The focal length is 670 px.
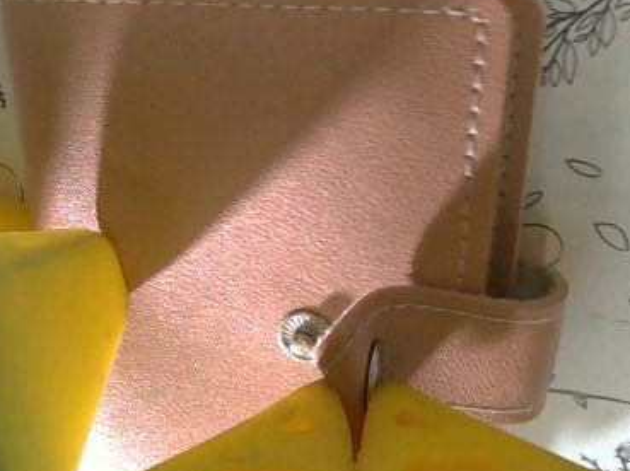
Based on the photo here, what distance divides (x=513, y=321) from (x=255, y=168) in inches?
1.64

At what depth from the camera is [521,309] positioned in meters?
0.092

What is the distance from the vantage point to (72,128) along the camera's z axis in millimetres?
99

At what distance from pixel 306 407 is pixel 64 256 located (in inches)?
1.52

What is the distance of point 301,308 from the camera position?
101 mm

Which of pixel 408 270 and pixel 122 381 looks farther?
pixel 122 381

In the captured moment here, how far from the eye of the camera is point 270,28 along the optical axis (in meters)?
0.084

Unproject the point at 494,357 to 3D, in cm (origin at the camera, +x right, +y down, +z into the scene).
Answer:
(2.5, 1.7, 9.5)

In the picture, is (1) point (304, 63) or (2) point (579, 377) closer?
(1) point (304, 63)

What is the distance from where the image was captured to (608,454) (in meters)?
0.119

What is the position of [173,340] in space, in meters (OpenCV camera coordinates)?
(-0.023, 0.017, 0.111)

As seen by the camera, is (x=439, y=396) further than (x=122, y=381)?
No

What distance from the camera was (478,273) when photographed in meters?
0.092

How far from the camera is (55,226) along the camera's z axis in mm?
109

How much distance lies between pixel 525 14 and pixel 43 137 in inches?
2.83

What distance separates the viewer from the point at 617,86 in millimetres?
93

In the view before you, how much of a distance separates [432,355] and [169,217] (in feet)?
0.142

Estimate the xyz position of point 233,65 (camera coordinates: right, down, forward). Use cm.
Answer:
(-1.1, -2.3, 8.7)

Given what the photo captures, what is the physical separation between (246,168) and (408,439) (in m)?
0.042

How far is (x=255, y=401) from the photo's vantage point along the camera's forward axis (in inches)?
4.38
